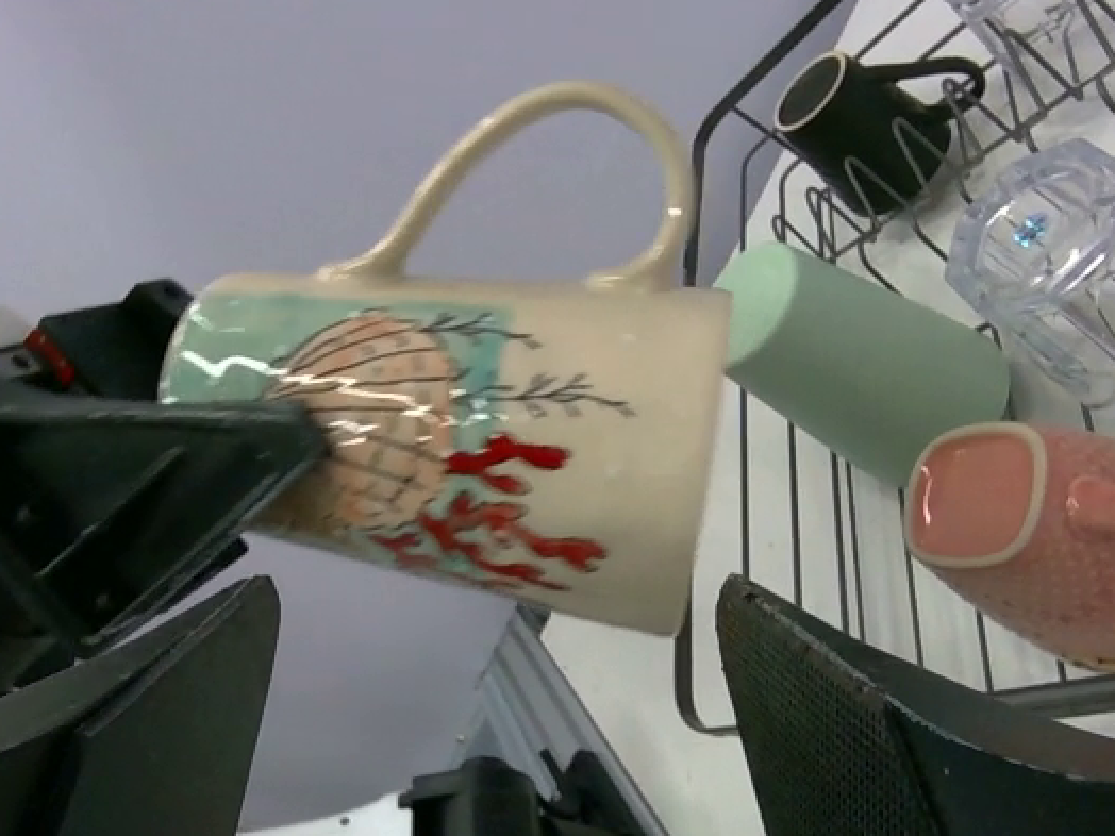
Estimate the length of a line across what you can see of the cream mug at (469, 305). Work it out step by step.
True span ≈ 11.6 cm
Endpoints: (404, 568), (521, 97)
Span in the image = sqrt((521 - 404)^2 + (568 - 97)^2) = 485 px
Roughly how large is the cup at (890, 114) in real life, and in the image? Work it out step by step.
True span ≈ 8.8 cm
Endpoints: (830, 53), (941, 165)
Span in the image = sqrt((941 - 830)^2 + (165 - 53)^2) = 158 px
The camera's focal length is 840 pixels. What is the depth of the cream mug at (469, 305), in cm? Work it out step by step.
Depth = focal length * true span / span in the image = 840 * 11.6 / 485 = 20.1 cm
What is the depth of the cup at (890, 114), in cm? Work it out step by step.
Depth = focal length * true span / span in the image = 840 * 8.8 / 158 = 46.8 cm
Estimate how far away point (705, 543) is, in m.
0.579
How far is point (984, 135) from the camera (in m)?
0.463
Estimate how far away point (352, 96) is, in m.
0.590
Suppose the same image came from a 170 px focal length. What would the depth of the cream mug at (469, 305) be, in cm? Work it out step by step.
Depth = focal length * true span / span in the image = 170 * 11.6 / 485 = 4.1 cm
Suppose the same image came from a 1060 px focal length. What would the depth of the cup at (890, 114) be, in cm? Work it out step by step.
Depth = focal length * true span / span in the image = 1060 * 8.8 / 158 = 59.0 cm
